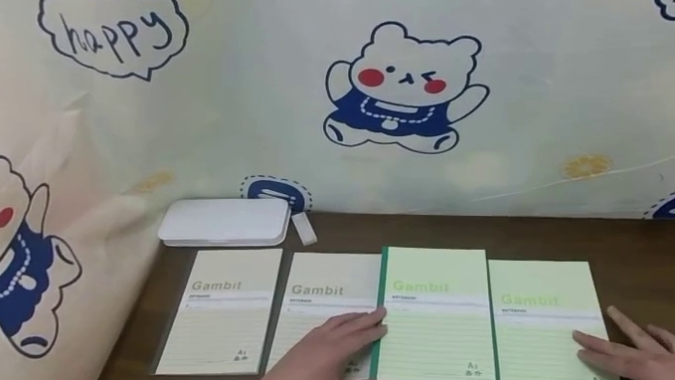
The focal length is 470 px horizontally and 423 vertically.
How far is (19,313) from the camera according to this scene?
1.592 feet

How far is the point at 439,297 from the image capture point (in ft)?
2.009

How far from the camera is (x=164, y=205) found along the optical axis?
2.628 ft

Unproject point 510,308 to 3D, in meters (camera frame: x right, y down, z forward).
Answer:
(0.232, 0.176, 0.610)

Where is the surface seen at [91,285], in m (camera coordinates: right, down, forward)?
(-0.306, 0.133, 0.606)

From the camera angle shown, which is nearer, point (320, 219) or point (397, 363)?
point (397, 363)

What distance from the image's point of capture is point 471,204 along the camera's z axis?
71.2cm

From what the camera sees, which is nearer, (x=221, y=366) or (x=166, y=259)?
(x=221, y=366)

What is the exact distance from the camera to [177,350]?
2.114 ft

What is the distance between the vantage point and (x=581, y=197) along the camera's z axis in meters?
0.659

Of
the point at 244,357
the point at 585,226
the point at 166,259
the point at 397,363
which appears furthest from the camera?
the point at 166,259

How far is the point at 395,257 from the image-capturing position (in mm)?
663

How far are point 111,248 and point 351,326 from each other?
37.3 centimetres

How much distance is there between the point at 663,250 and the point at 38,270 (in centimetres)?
81.3

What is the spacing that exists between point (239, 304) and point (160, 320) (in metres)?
0.115

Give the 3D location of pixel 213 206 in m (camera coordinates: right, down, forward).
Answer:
(-0.212, 0.031, 0.817)

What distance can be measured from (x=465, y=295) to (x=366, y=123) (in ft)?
0.929

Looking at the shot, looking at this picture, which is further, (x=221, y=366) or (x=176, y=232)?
(x=176, y=232)

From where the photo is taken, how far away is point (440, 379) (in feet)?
1.759

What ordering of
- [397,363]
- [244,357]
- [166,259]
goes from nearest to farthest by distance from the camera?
[397,363]
[244,357]
[166,259]

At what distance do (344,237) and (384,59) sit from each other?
323 mm

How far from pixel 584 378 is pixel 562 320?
80mm

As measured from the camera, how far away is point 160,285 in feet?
2.405
